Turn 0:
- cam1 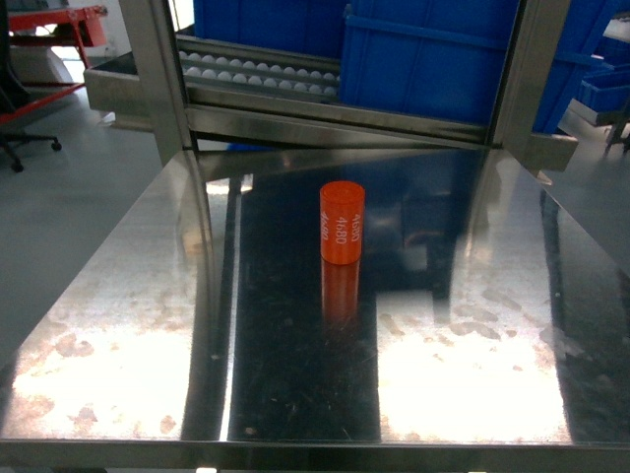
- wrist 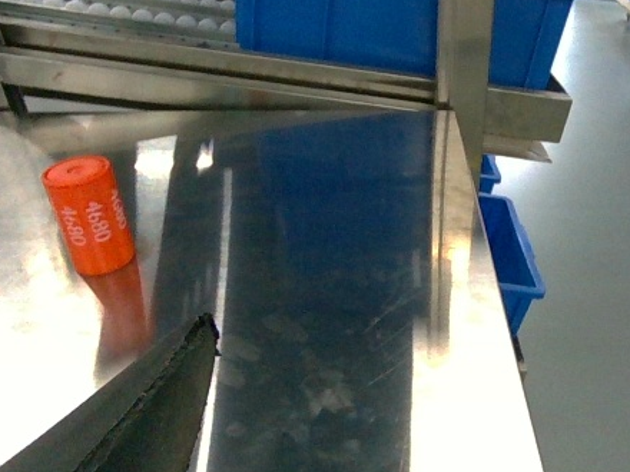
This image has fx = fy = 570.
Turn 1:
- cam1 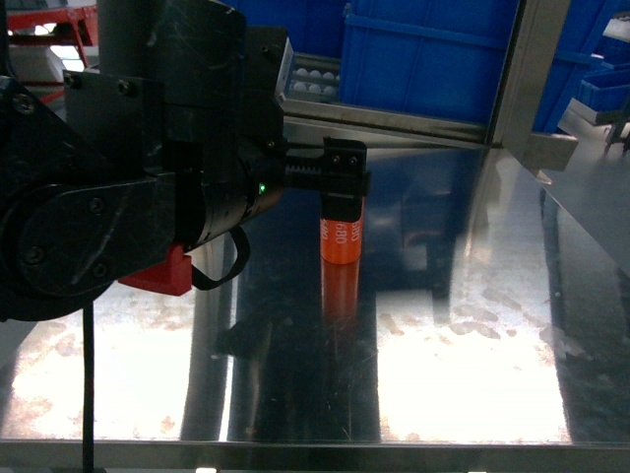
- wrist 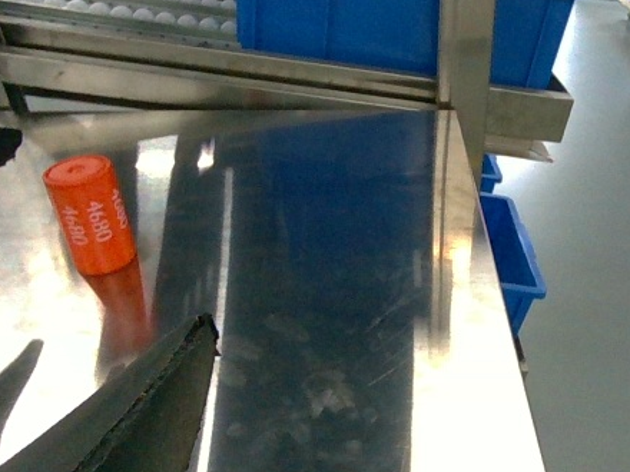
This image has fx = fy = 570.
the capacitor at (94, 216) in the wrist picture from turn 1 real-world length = 10 cm.
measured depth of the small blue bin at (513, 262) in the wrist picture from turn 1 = 122 cm.
